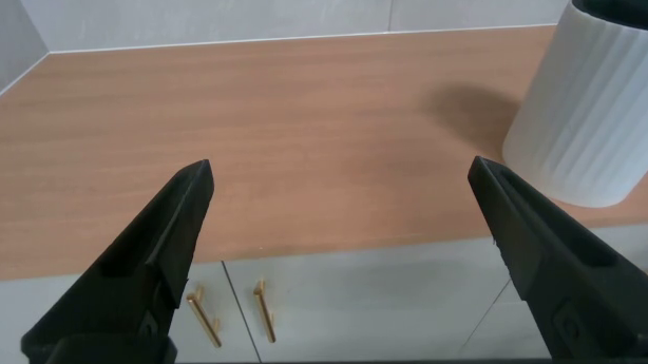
The holder at (587,97) and the spot at (520,78) are 37.3 cm apart.
From where the picture was taken, the holder at (587,97) is about 34.9 cm away.
The depth of the spot at (520,78) is 68.0 cm.
In this image, the depth of the spot at (480,50) is roughly 76.9 cm.
Seen from the camera, the spot at (459,179) lies at a depth of 46.4 cm.
The Euclidean distance from the spot at (224,61) to the spot at (459,179) measures 53.6 cm.
The estimated depth of the spot at (204,115) from the camera is 56.9 cm.
